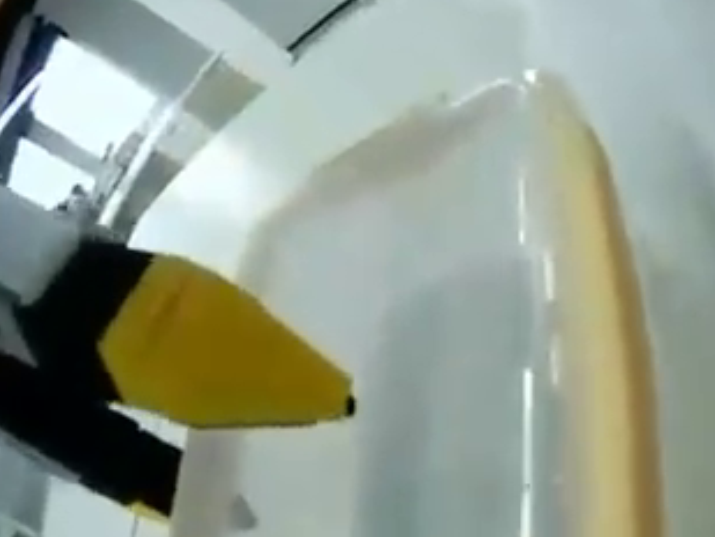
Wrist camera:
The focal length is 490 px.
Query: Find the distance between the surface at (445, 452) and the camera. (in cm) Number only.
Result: 16.9
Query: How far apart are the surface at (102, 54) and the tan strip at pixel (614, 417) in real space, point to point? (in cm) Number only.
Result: 483.8
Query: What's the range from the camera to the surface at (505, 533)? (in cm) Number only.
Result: 13.5
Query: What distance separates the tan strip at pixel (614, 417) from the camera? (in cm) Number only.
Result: 5.9
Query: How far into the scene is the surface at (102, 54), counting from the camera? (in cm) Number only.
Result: 371.7
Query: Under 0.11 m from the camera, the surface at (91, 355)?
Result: yes
